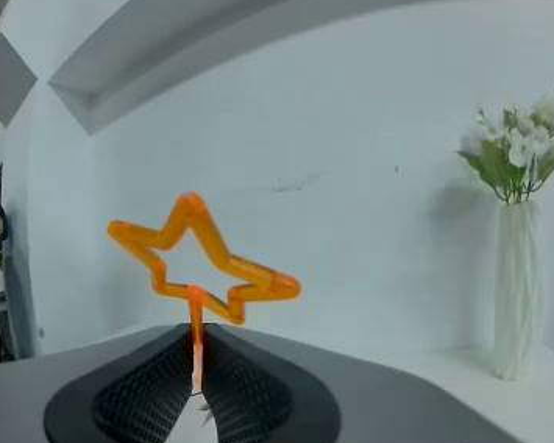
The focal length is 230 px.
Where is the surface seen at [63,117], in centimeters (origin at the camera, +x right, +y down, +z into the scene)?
(-58.6, -30.6, 44.9)

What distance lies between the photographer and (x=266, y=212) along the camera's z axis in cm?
41.0

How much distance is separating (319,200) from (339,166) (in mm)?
62

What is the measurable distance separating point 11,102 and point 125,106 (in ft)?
1.563

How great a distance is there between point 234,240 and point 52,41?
832 mm

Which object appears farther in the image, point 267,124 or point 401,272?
point 267,124

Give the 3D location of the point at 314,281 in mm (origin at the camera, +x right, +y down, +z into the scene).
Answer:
(63, 97, 393)

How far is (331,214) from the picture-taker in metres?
0.384

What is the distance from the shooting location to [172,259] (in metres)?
0.463

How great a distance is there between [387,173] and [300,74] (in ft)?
0.716

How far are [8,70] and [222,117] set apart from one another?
0.716 meters

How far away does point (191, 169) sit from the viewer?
0.444m

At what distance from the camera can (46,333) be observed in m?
0.359

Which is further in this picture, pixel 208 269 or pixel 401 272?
pixel 208 269

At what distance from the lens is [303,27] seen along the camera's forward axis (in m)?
0.373

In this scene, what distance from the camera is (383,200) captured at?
364 mm

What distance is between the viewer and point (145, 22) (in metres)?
0.367

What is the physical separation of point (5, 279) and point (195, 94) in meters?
0.837

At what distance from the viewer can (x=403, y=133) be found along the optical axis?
13.81 inches

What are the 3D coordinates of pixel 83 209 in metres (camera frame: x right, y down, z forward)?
(-0.527, -0.029, 0.504)
